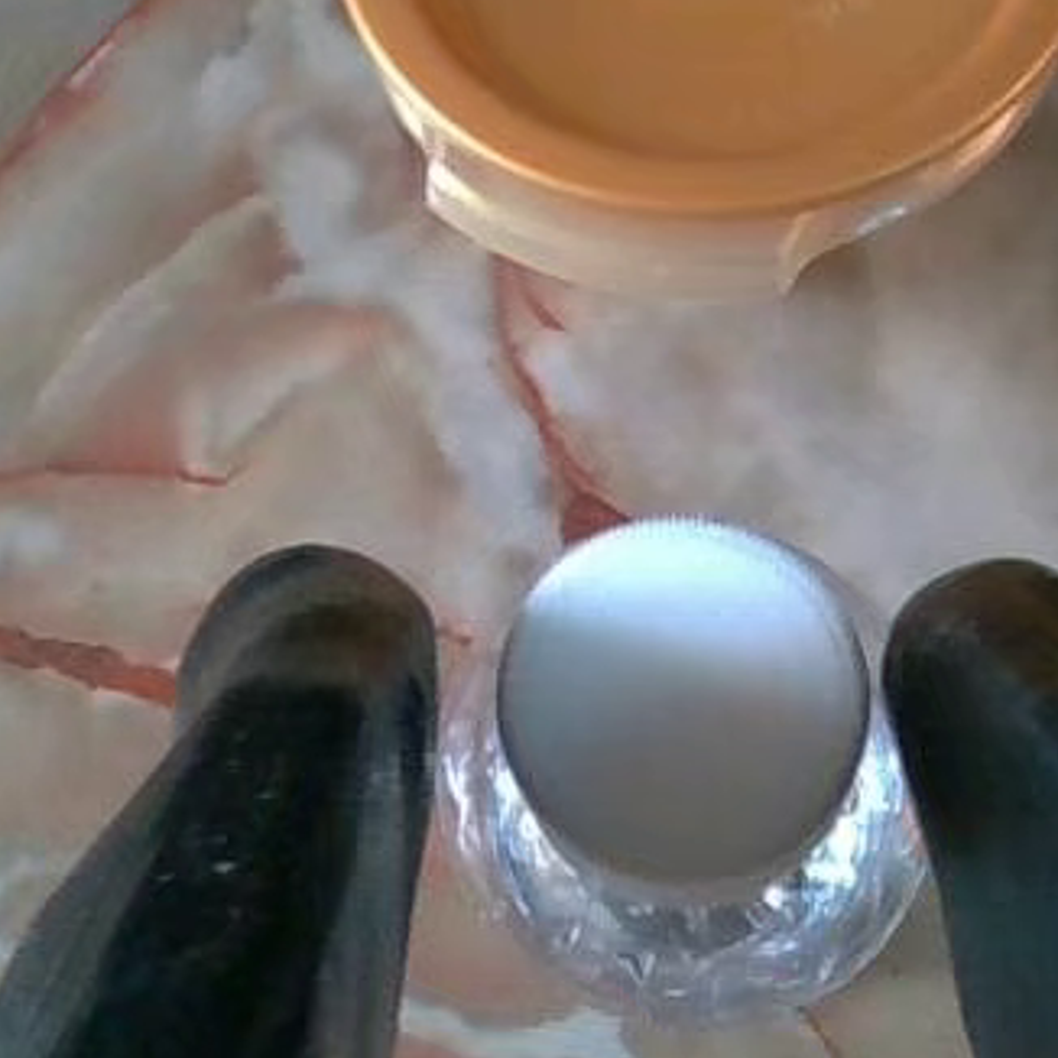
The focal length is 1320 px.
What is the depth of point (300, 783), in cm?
6.8
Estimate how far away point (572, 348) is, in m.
0.27
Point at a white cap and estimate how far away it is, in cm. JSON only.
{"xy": [683, 670], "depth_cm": 10.1}
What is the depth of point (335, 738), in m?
0.07
